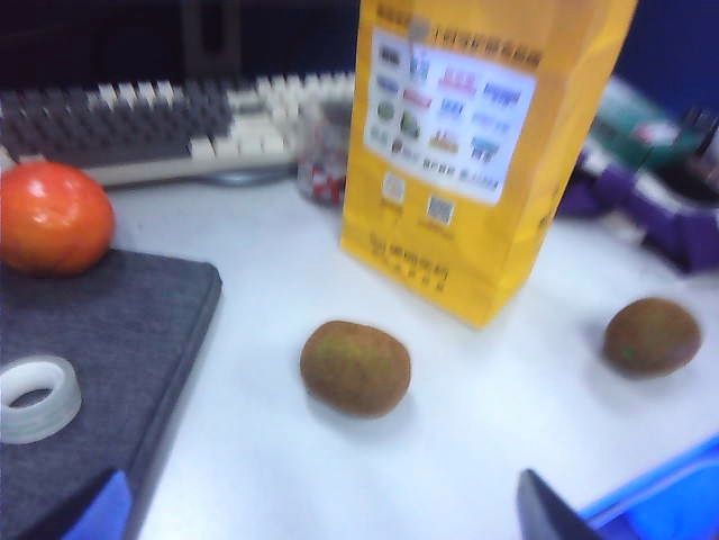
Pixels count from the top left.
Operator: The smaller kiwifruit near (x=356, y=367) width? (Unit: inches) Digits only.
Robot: 2.7
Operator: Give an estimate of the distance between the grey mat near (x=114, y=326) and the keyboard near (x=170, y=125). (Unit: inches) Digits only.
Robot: 10.4
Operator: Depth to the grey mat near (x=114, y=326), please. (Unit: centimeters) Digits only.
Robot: 32.6
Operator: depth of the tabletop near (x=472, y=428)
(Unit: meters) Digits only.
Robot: 0.332
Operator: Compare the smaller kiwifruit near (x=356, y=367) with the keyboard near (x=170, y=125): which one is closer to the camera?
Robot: smaller kiwifruit
